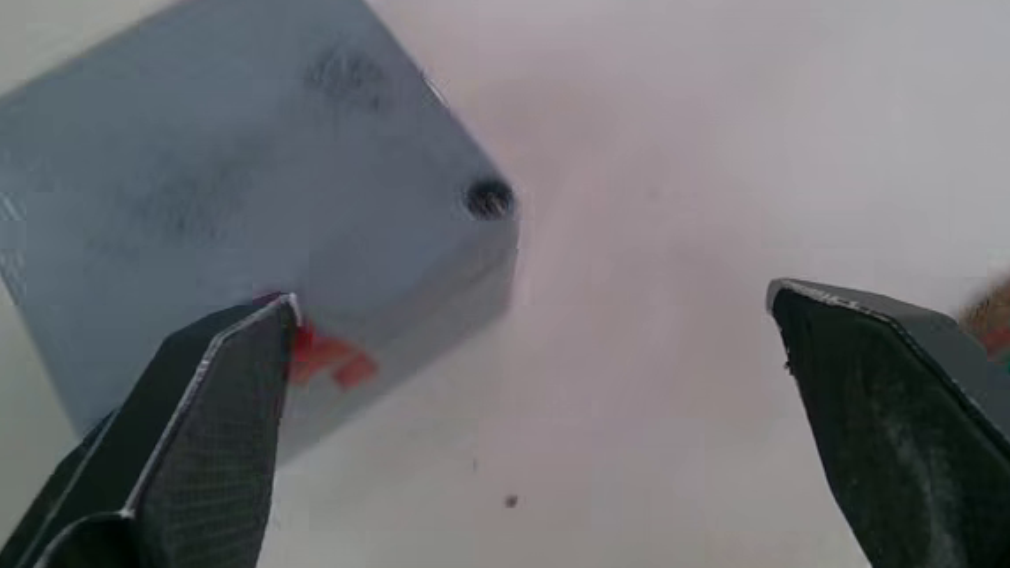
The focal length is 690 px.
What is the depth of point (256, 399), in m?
0.087
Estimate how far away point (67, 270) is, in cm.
11.0
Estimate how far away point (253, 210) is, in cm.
11.4
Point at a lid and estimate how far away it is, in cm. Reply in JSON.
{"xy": [214, 217], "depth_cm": 11.4}
